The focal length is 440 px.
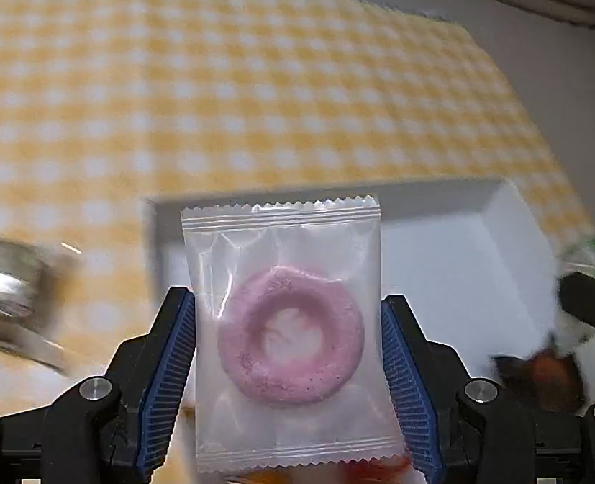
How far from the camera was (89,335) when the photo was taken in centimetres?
28.8

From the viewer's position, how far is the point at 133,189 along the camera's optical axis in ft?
1.166

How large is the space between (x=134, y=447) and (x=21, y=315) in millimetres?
233

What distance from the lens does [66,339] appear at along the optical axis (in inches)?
11.05

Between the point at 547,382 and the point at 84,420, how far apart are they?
367 mm

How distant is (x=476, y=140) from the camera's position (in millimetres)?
529

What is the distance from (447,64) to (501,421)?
0.616 meters

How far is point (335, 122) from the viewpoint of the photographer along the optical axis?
464mm

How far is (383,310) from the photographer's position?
0.116m

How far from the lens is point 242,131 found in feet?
1.376

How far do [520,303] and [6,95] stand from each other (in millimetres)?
517

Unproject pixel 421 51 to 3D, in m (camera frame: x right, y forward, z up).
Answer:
(0.173, 0.591, 0.257)

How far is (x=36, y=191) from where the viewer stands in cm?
32.6

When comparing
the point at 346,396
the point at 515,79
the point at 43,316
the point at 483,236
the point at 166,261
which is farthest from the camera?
the point at 515,79

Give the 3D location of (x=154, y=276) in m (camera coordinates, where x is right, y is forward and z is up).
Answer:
(-0.096, 0.306, -0.025)

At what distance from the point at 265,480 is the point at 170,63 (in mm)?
383

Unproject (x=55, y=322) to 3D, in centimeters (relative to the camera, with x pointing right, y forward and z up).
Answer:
(-16.2, 28.3, -5.7)

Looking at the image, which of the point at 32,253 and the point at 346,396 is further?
the point at 32,253

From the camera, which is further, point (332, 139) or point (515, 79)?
point (515, 79)

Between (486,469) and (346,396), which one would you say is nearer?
(486,469)

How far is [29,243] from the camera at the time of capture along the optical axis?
30.3 cm

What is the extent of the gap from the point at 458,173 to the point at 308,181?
7.21 inches

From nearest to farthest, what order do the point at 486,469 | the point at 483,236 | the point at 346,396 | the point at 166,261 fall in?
1. the point at 486,469
2. the point at 346,396
3. the point at 166,261
4. the point at 483,236
